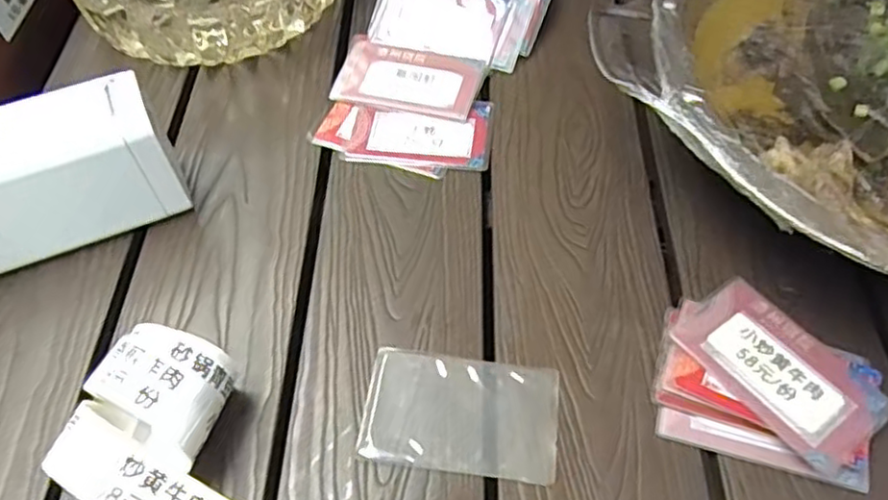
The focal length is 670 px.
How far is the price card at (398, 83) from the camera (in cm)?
44.5
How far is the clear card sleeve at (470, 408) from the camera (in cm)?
32.4
